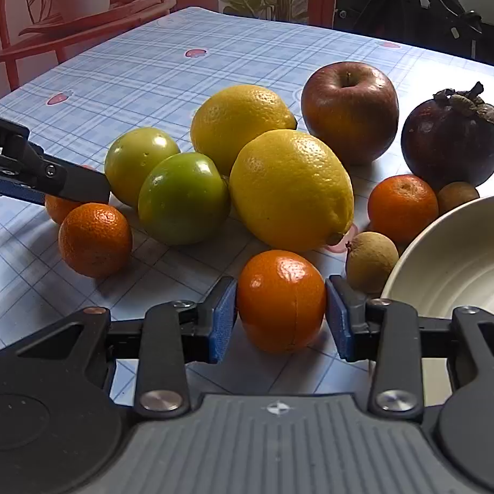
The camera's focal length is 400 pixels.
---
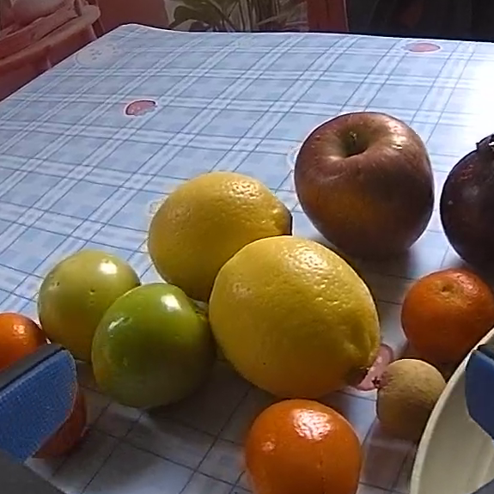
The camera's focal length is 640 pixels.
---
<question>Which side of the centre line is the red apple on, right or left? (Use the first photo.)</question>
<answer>right</answer>
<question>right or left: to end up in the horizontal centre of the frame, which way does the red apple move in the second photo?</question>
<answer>left</answer>
